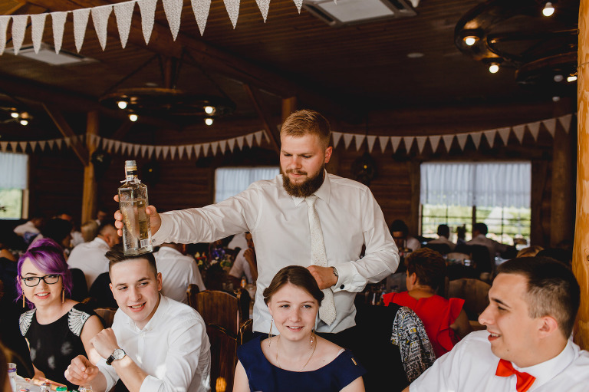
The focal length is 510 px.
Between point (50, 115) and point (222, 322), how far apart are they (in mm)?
8776

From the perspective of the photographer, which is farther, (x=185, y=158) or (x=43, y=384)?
(x=185, y=158)

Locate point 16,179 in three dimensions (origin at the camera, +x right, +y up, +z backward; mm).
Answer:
(-7179, 436, -13133)

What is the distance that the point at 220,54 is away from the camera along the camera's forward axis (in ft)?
22.1

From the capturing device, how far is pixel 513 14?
3.61m

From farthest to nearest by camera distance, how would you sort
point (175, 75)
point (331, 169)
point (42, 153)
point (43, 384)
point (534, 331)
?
point (42, 153), point (331, 169), point (175, 75), point (43, 384), point (534, 331)

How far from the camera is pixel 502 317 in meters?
1.65

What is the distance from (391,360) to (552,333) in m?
0.94

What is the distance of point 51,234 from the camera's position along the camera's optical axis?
5.50 metres

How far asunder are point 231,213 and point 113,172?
13.5 meters

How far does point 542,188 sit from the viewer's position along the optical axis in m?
9.73

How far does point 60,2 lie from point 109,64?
3.68 m

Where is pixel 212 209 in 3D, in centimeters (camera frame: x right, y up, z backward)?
(-35, -6, -216)

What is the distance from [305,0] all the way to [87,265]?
330 cm

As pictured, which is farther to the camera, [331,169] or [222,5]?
[331,169]

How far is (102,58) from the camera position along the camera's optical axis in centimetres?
761

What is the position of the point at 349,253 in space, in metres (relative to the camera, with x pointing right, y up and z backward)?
(0.25, -0.26, -2.31)

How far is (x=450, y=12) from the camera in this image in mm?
5352

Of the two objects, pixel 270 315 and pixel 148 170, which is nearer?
pixel 270 315

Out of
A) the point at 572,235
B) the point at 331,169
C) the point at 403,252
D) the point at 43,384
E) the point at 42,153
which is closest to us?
the point at 43,384

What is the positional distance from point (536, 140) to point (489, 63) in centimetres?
530

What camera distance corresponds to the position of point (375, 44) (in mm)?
6480

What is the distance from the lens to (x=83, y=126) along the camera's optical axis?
13812 mm
